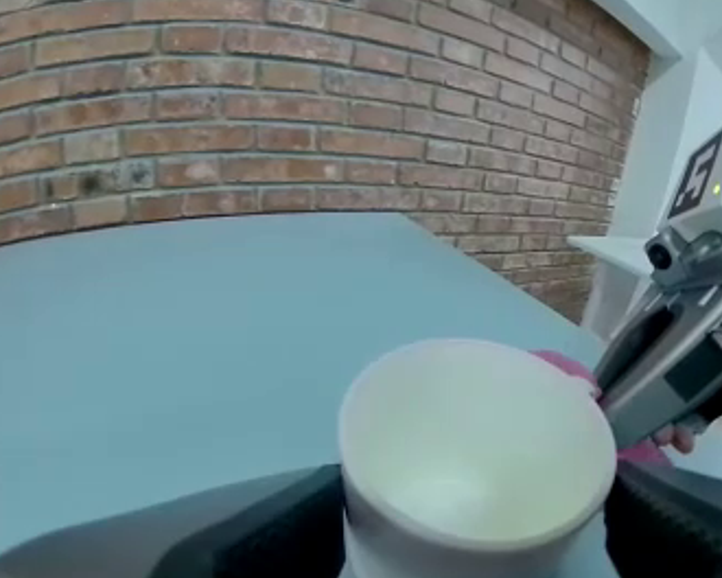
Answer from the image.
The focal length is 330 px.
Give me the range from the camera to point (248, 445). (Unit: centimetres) Estimated at 19.1 cm.
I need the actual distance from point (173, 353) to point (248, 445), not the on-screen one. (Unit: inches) 4.9 in
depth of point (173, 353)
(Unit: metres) 0.271 m.
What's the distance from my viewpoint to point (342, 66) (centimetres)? I'd estimate 59.4 cm.
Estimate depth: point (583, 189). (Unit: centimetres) About 88.4 cm from the camera.
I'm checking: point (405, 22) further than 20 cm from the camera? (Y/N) Y
